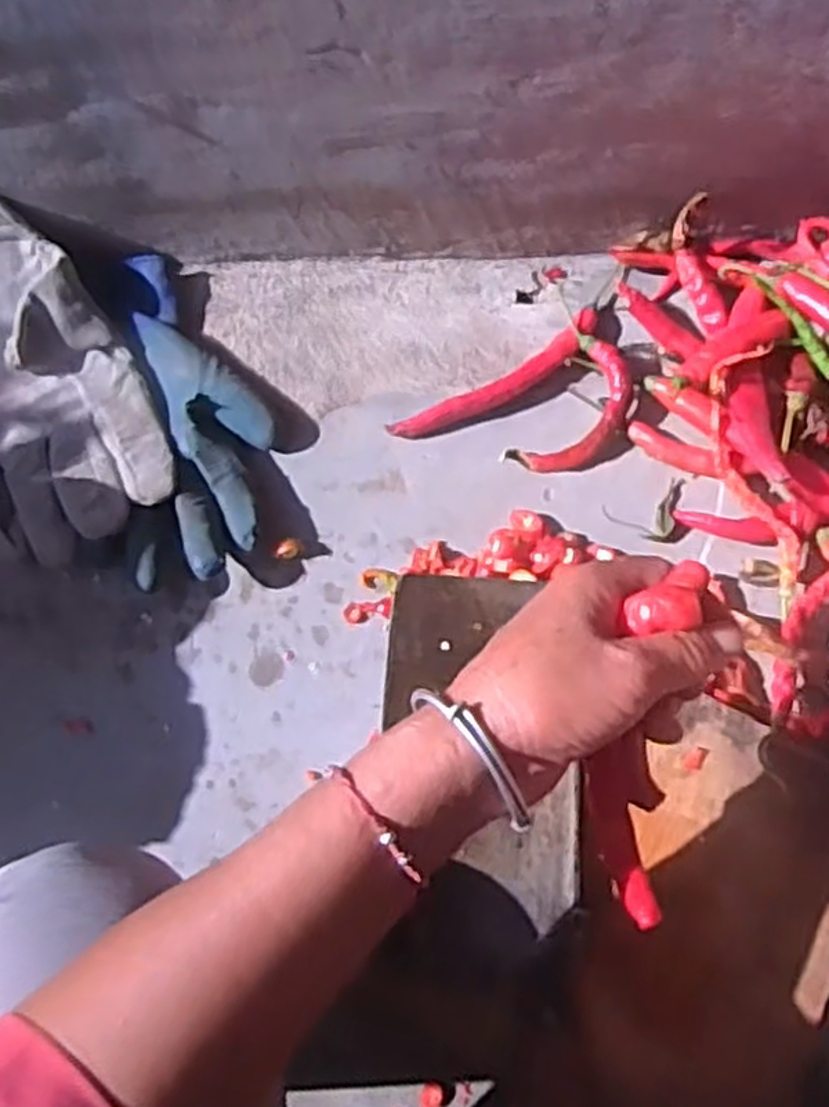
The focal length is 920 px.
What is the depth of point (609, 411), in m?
0.54
